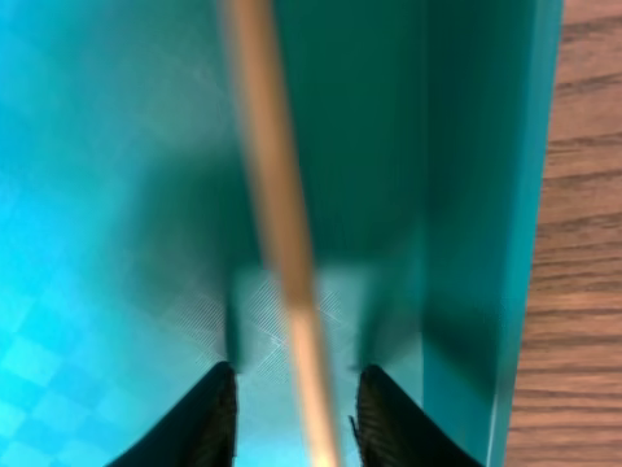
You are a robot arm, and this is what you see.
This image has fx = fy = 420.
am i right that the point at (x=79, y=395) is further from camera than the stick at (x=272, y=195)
yes
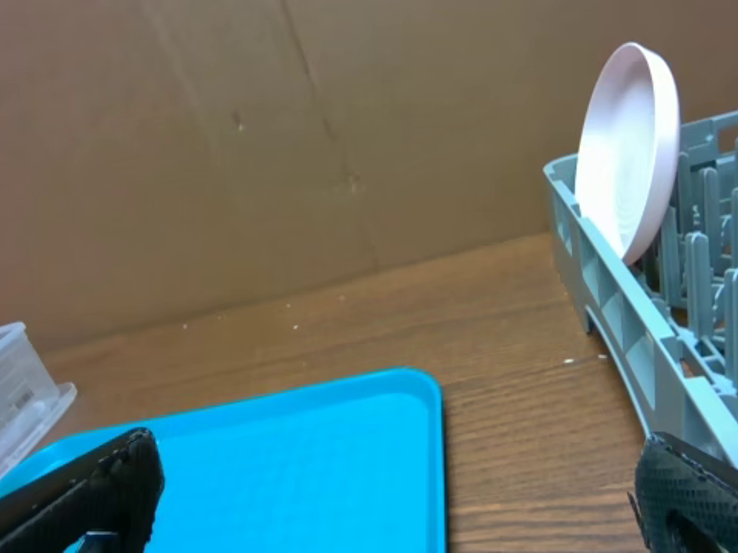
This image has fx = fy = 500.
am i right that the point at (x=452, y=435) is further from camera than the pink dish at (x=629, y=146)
no
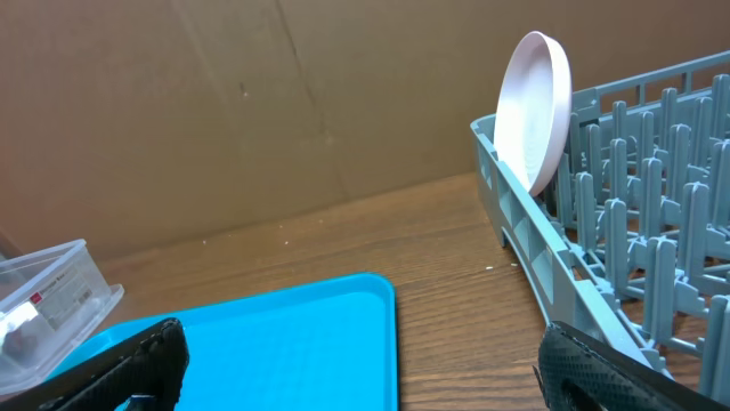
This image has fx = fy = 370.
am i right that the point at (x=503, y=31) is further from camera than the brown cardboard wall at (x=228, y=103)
no
